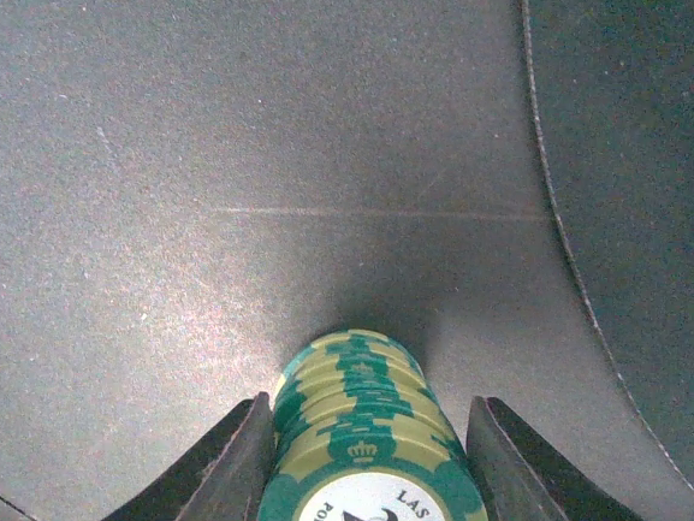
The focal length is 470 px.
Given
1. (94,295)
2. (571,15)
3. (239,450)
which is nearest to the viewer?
(239,450)

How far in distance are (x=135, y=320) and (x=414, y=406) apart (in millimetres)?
86

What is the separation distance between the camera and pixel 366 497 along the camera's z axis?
71 millimetres

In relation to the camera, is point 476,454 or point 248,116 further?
point 248,116

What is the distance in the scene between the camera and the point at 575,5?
0.109 meters

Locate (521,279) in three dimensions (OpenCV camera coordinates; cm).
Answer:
(4.6, 0.5, 12.3)

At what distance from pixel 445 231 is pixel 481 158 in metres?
0.021

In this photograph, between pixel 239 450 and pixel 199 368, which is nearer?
pixel 239 450

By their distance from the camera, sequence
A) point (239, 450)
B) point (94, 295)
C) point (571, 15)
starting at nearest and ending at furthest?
1. point (239, 450)
2. point (571, 15)
3. point (94, 295)

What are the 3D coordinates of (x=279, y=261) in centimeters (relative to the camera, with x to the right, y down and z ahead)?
(-1.8, 0.0, 12.5)

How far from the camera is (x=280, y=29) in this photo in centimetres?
11.4

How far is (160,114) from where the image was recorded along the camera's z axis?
0.120 meters

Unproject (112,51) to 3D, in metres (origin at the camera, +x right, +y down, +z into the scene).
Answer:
(-0.058, -0.052, 0.117)

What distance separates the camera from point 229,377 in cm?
13.3

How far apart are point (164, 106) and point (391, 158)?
59 mm

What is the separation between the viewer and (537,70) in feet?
0.367

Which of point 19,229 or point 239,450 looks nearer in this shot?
point 239,450

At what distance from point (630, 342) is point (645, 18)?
81 millimetres

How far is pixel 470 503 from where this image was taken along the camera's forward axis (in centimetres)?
5.4

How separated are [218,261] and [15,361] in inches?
2.64

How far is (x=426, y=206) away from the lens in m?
0.121

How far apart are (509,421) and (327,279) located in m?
0.064

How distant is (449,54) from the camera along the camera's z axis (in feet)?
0.373
